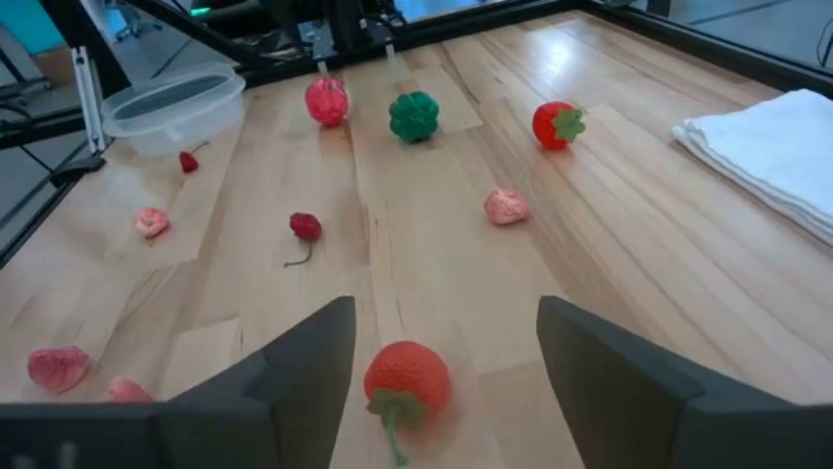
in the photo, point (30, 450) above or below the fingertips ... below
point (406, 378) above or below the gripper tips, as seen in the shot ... below
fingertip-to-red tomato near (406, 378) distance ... 9.1 cm
